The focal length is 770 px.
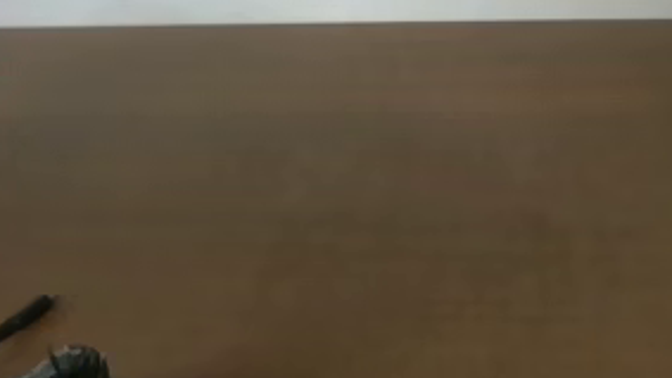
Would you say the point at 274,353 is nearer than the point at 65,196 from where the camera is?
Yes

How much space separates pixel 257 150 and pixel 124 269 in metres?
0.11

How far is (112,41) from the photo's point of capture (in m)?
0.67

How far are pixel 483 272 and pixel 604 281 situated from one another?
5.7cm

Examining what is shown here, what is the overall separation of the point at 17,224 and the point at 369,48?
0.27m

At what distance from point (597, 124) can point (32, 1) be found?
493 millimetres

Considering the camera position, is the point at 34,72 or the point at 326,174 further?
the point at 34,72

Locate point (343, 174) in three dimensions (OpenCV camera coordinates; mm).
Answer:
(6, -9, 456)

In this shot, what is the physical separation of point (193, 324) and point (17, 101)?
301 mm

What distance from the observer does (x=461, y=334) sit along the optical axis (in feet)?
1.11

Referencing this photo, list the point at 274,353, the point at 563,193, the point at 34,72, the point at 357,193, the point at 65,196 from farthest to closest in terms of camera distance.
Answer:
the point at 34,72
the point at 65,196
the point at 357,193
the point at 563,193
the point at 274,353

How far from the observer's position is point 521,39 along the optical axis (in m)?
0.58

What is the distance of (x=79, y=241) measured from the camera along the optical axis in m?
0.44

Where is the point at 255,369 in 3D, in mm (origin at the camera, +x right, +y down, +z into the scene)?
(-31, 74, 343)

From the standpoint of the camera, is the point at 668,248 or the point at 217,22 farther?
the point at 217,22

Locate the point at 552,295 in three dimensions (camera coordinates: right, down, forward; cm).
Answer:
(9.9, 4.9, 34.7)

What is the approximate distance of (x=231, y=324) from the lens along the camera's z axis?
0.37 m

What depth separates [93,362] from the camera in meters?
0.10

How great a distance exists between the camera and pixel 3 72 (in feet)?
2.11

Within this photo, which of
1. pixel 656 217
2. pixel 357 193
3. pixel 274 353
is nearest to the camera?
pixel 274 353

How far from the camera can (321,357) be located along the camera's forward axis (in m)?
0.34

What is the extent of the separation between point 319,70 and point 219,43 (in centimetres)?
10.4

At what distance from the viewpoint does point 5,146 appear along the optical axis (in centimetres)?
54.1
